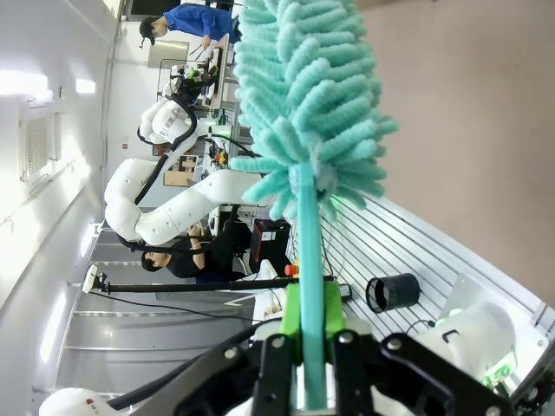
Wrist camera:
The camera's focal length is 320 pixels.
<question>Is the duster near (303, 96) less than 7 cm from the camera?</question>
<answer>no</answer>
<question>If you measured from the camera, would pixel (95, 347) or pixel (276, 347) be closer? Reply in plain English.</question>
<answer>That would be pixel (276, 347).</answer>
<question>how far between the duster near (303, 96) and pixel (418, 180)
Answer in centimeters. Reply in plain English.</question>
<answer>40 cm</answer>
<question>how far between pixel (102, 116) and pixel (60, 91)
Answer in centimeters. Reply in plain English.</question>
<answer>roughly 216 cm</answer>
